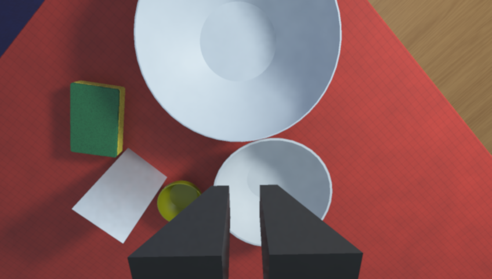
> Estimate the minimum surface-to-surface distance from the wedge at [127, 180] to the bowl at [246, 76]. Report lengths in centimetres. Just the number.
13.7
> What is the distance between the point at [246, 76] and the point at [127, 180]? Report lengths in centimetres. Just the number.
24.1
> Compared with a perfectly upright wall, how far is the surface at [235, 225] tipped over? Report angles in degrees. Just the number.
22
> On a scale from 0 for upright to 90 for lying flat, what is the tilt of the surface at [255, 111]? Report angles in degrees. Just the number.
45
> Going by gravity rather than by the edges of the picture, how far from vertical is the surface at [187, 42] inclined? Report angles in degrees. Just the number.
52
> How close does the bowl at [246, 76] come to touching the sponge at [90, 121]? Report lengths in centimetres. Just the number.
7.6
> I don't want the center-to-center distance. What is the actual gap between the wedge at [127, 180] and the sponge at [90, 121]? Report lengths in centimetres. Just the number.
0.4
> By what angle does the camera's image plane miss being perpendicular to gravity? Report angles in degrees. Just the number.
17
